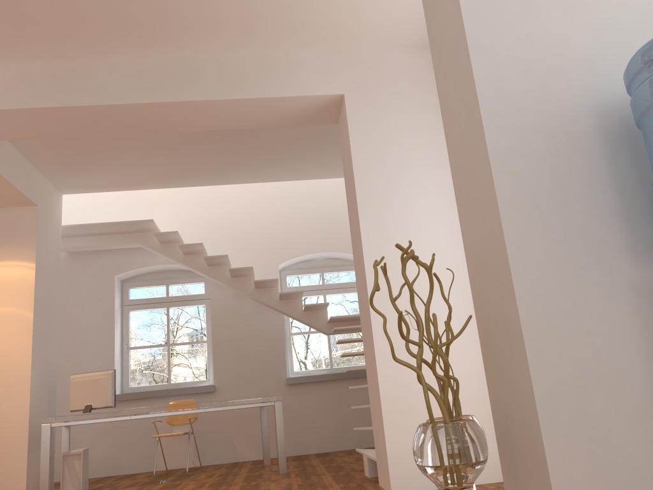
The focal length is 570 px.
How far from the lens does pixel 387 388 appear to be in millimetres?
3928

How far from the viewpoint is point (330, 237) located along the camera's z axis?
27.4 ft

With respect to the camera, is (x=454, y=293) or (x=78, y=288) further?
(x=78, y=288)

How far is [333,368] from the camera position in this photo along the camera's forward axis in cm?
814

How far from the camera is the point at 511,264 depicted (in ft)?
5.42

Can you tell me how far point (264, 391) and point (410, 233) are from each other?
13.9ft

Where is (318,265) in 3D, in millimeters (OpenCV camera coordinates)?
(-121, 304, 8572)

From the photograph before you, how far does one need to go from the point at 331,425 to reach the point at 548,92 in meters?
6.51

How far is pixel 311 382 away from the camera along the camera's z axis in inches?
305

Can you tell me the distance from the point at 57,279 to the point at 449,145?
5792mm

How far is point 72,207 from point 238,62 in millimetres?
4762

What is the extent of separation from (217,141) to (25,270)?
95.9 inches

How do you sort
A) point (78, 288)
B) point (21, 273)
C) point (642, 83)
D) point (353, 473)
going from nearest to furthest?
point (642, 83) → point (353, 473) → point (21, 273) → point (78, 288)

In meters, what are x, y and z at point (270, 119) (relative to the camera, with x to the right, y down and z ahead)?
(-0.48, -1.07, 4.83)

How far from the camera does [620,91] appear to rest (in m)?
1.85

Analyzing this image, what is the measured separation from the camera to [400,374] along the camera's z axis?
3962 mm

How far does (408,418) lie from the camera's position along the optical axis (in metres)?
3.89

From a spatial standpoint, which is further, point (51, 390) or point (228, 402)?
point (51, 390)

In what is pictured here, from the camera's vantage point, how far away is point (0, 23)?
3.96 m

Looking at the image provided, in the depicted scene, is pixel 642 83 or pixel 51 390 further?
pixel 51 390

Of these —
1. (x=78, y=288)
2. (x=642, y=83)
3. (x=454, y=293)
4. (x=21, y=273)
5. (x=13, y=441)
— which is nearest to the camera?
(x=642, y=83)

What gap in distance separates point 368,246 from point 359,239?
14cm

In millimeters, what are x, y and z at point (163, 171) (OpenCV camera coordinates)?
(-1893, -856, 6570)
